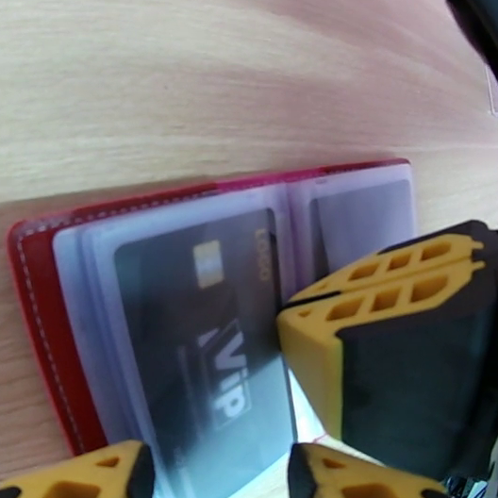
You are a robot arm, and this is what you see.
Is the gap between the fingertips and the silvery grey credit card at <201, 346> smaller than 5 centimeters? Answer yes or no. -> yes
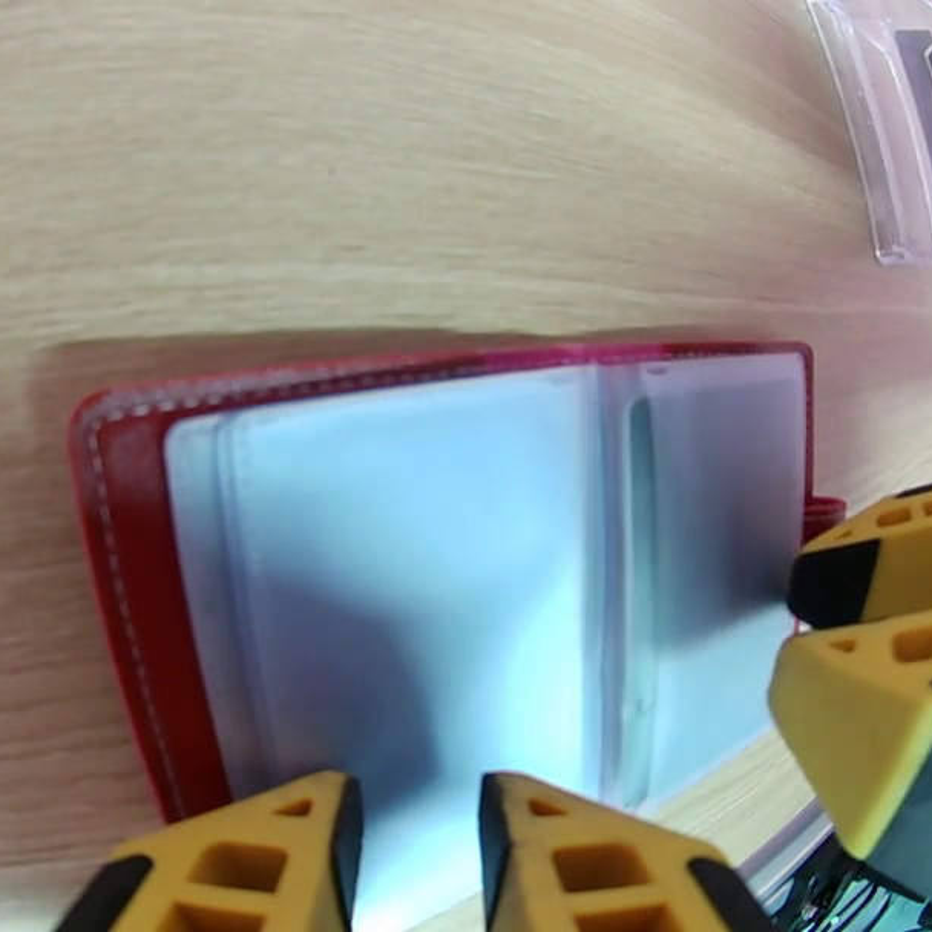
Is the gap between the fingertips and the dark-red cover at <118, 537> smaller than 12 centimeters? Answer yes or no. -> yes
